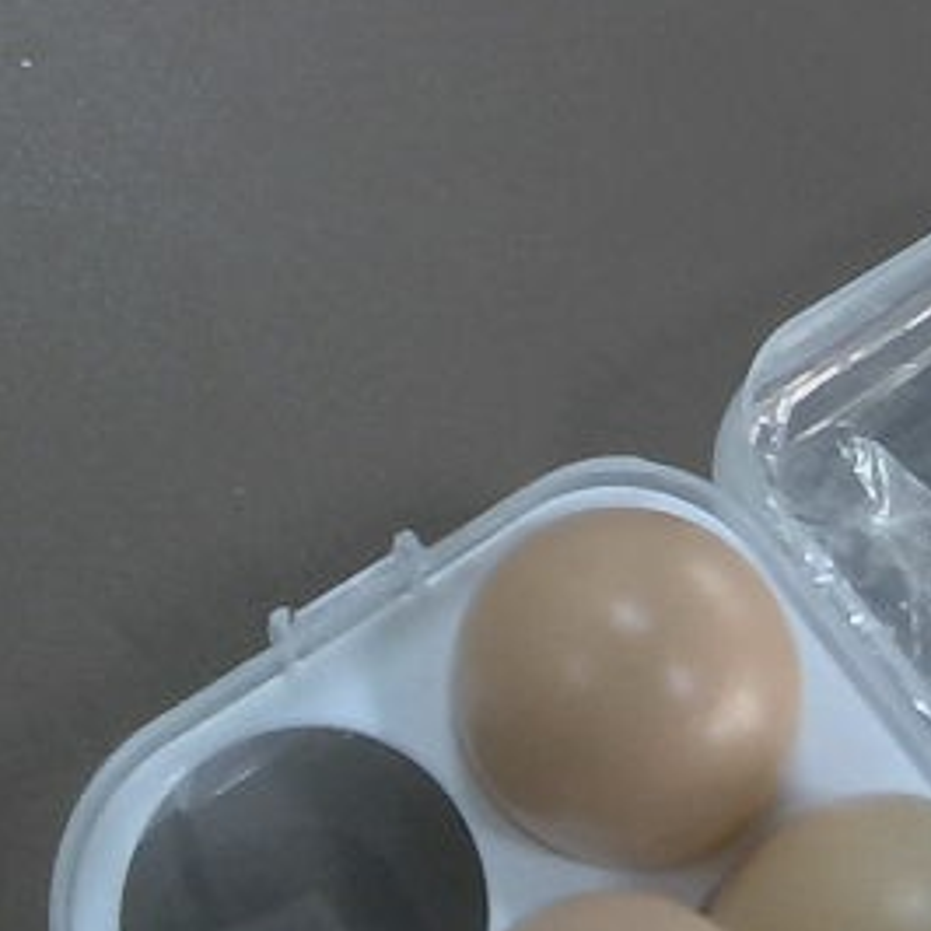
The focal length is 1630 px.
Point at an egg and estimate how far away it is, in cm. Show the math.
Location: (624, 677)
Edge pixels: (626, 509), (626, 866)
Size in pixels = 866 − 509 = 357 px
Actual size ≈ 4.1 cm
Distance from the camera = focal length × actual size / size in pixels = 1630 × 4.1 / 357 = 18.7 cm
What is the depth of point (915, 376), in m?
0.269
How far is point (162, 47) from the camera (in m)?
0.279
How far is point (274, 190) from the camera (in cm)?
26.9
